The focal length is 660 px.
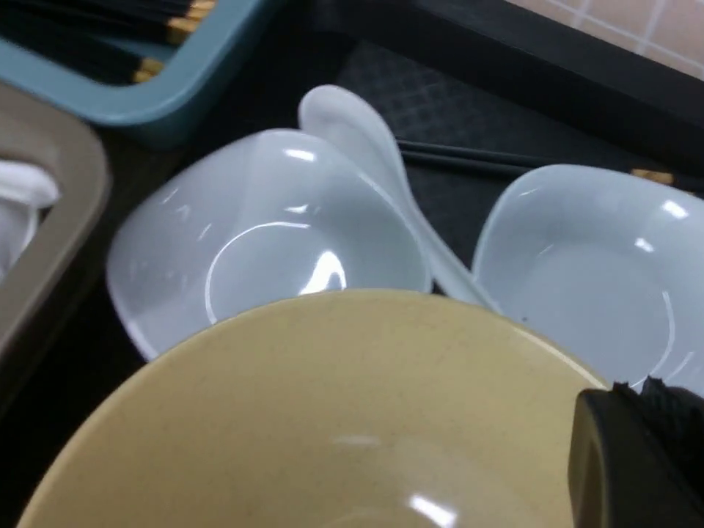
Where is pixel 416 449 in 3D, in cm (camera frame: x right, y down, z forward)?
(2.6, 7.6, 26.7)

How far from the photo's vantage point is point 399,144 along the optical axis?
346 millimetres

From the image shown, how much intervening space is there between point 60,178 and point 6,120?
3.2 cm

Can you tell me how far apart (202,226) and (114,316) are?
57 millimetres

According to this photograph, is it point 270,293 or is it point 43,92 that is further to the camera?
point 270,293

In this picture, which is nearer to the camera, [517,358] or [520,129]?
[517,358]

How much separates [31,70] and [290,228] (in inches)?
4.97

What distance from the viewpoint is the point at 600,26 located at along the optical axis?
0.385 meters

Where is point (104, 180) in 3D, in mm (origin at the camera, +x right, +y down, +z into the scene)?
(-90, -30, 247)

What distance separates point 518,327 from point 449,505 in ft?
0.291

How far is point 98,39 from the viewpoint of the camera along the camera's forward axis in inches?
14.41

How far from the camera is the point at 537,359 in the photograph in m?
0.230

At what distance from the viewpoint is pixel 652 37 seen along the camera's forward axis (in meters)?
0.382

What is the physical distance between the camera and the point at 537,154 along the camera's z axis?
1.135ft

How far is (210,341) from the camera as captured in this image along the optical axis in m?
0.236

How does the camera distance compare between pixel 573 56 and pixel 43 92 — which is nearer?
pixel 43 92

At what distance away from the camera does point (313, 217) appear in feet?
1.059

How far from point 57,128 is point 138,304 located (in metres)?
0.078

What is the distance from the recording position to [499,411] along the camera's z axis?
0.248 metres

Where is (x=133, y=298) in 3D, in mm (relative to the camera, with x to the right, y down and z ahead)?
(-93, 15, 287)

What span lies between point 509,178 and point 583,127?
0.162ft
